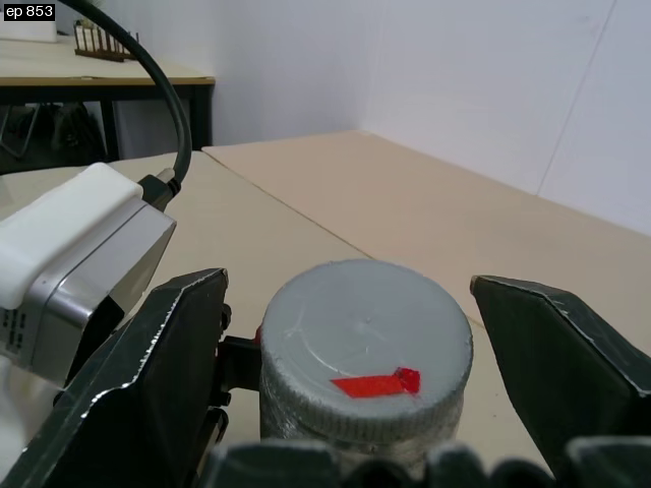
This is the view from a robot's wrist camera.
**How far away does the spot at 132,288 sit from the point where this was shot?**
I'd estimate 112 mm.

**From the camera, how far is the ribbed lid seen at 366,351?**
Somewhere near 77 mm.

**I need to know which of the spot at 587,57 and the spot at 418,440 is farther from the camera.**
Looks like the spot at 587,57.

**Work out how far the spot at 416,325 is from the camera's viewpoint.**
Estimated at 84 mm.

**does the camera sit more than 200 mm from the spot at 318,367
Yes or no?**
No

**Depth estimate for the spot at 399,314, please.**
86 mm or so.

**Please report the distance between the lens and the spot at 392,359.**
The spot at 392,359 sits about 77 mm away.

